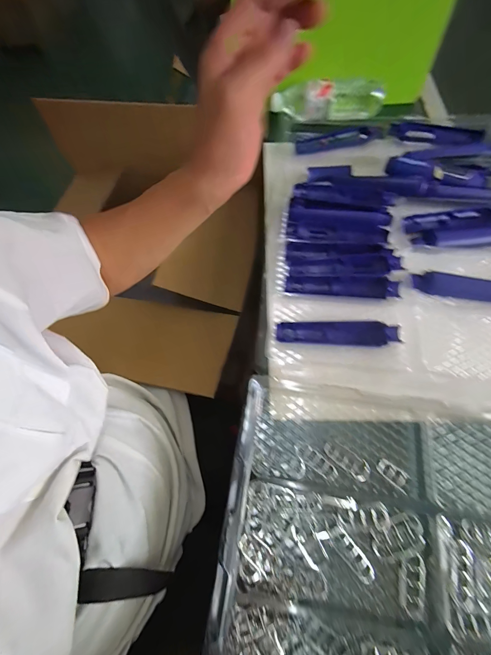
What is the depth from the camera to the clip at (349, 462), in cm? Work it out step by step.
Opposite edges: (324, 444), (369, 477)
True size parallel to the image plane ≈ 6.5 cm
Apparent size = √((369 − 324)² + (477 − 444)²) = 56 px
Focal length ≈ 280 px
Depth = focal length × true size ÷ apparent size = 280 × 6.5 ÷ 56 = 32.5 cm
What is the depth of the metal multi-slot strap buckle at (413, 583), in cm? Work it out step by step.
Opposite edges: (417, 553), (414, 621)
True size parallel to the image plane ≈ 6.8 cm
Apparent size = √((417 − 414)² + (621 − 553)²) = 68 px
Depth = focal length × true size ÷ apparent size = 280 × 6.8 ÷ 68 = 28.0 cm
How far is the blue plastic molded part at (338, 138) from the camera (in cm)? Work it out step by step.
Opposite edges: (294, 146), (382, 131)
True size parallel to the image plane ≈ 18.3 cm
Apparent size = √((382 − 294)² + (146 − 131)²) = 89 px
Depth = focal length × true size ÷ apparent size = 280 × 18.3 ÷ 89 = 57.6 cm
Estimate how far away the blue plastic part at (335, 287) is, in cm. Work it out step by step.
Opposite edges: (285, 287), (399, 287)
True size parallel to the image plane ≈ 17.3 cm
Apparent size = 399 − 285 = 114 px
Depth = focal length × true size ÷ apparent size = 280 × 17.3 ÷ 114 = 42.5 cm
